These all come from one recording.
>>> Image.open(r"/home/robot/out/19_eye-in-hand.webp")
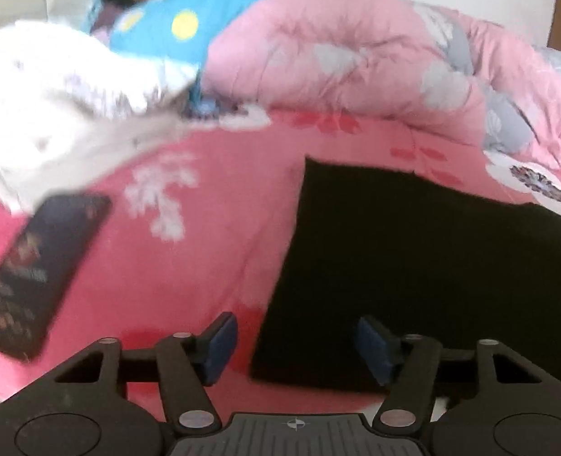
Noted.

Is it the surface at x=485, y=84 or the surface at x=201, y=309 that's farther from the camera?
the surface at x=485, y=84

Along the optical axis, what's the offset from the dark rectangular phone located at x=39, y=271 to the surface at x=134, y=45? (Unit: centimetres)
approx. 33.9cm

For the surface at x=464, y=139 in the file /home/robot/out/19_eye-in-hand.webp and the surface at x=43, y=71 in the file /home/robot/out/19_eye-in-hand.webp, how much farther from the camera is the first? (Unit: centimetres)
approx. 23.4cm

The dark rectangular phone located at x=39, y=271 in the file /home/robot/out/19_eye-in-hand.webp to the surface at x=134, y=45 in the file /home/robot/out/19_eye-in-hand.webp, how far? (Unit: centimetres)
approx. 51.5cm

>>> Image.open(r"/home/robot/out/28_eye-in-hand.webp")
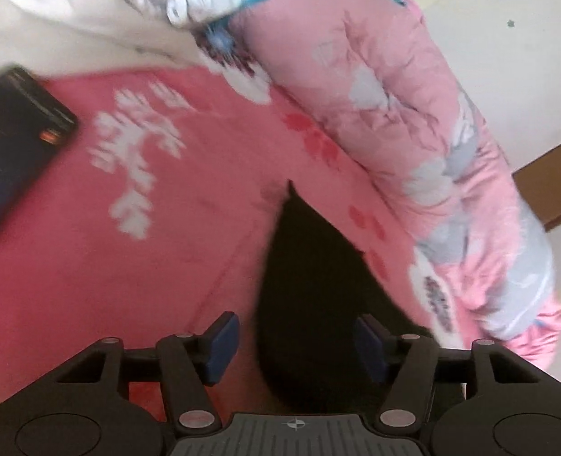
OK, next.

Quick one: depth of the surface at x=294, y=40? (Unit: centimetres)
approx. 41.0cm

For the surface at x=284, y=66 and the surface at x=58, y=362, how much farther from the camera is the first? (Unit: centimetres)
approx. 32.4cm

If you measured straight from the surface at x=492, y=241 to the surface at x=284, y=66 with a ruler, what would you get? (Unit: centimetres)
approx. 54.0cm

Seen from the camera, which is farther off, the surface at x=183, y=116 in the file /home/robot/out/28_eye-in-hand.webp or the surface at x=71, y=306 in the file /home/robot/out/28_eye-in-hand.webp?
the surface at x=183, y=116 in the file /home/robot/out/28_eye-in-hand.webp

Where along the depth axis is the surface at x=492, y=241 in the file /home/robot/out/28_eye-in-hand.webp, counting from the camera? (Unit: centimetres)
approx. 62.1cm

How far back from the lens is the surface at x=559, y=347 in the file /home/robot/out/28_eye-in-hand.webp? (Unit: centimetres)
approx. 122.2cm

